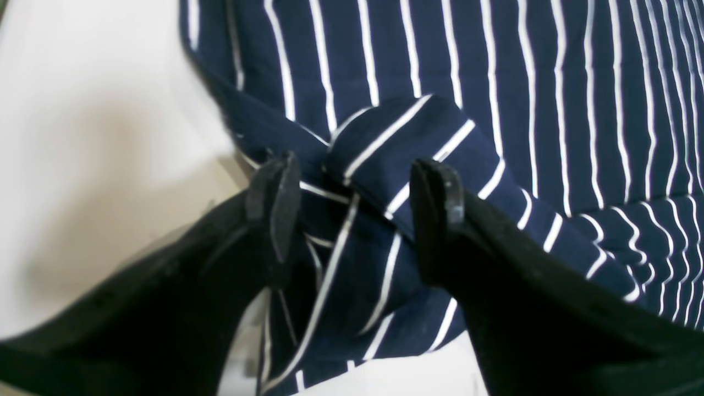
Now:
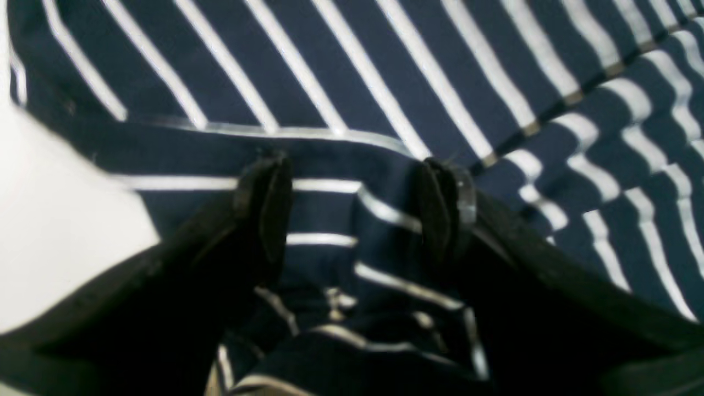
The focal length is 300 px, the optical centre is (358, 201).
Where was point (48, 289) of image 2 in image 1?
[131, 247]
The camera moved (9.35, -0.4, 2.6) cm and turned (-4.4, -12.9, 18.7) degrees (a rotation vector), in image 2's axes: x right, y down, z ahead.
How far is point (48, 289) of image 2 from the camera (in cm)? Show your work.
In image 1: (131, 247)
Lens distortion: too large to triangulate
Estimated depth ≈ 15.4 cm
